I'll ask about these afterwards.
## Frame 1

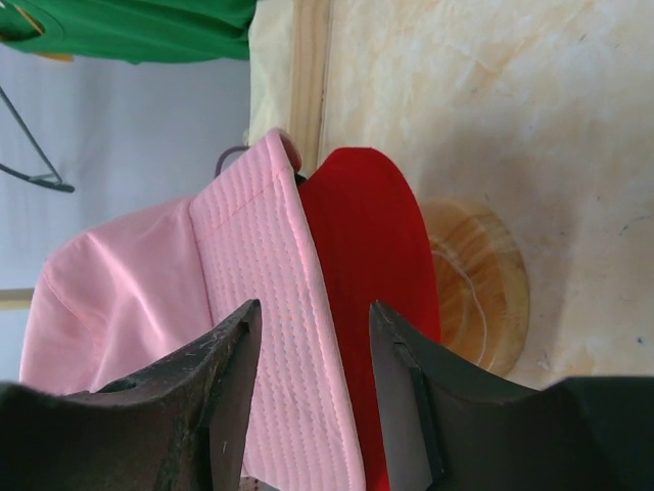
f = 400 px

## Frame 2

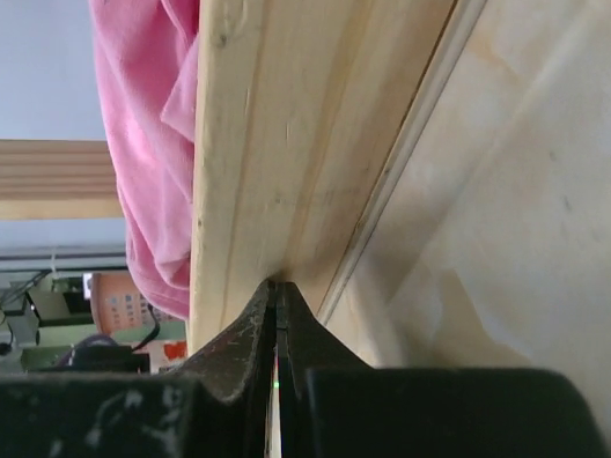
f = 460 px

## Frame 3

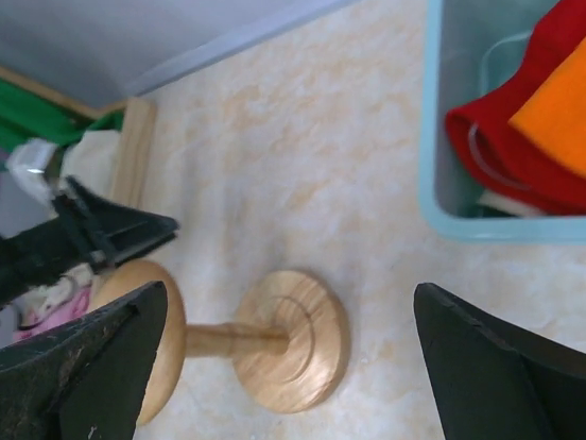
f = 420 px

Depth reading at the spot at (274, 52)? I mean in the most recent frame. approximately 23.6 inches
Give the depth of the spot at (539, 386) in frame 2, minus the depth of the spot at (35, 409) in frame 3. -1.5 inches
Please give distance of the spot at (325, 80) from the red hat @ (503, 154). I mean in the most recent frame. approximately 12.6 inches
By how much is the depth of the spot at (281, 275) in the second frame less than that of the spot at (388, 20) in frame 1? 10.3 inches
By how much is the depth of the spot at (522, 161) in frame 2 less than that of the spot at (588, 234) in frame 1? 5.6 inches
